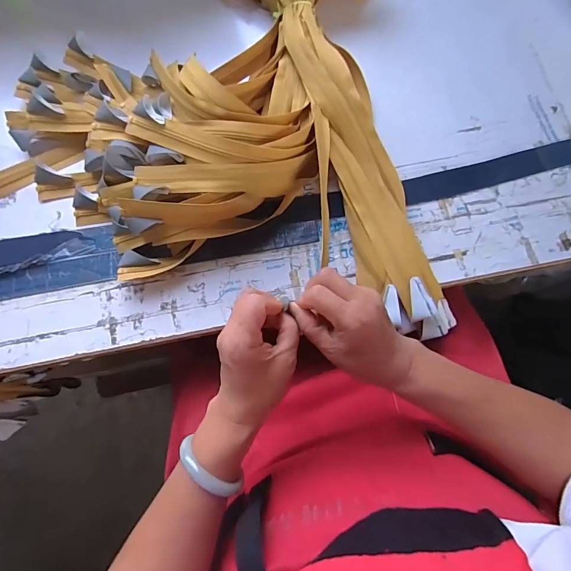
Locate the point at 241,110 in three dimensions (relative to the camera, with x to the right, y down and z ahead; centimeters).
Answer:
(-5.3, -21.7, 44.3)

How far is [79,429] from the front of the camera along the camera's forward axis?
3.825 ft

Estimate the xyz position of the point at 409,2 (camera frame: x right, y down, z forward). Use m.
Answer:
(0.218, -0.498, 0.608)

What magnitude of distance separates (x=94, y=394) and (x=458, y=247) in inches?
43.63

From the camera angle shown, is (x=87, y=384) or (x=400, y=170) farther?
(x=87, y=384)

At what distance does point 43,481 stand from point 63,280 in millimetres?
942

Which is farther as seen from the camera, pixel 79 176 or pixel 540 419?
pixel 79 176

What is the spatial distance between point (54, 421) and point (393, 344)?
3.875 feet

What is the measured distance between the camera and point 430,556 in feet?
0.842

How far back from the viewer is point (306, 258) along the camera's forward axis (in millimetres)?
502

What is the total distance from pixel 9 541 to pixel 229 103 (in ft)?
4.391

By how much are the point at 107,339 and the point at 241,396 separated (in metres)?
0.230

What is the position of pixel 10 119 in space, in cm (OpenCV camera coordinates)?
(-38.8, -23.6, 51.3)

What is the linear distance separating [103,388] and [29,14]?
37.59 inches

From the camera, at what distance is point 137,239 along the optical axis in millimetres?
488

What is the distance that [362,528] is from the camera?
280 mm

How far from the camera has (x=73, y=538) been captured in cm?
110.2

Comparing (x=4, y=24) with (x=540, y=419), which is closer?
(x=540, y=419)

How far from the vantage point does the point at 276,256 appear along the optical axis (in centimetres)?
50.3

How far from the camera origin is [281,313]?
373 millimetres

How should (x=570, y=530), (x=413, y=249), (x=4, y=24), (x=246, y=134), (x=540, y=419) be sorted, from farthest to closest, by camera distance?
1. (x=4, y=24)
2. (x=413, y=249)
3. (x=246, y=134)
4. (x=540, y=419)
5. (x=570, y=530)

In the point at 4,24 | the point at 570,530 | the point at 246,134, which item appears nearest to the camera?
the point at 570,530

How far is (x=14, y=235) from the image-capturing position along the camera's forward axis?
0.519m
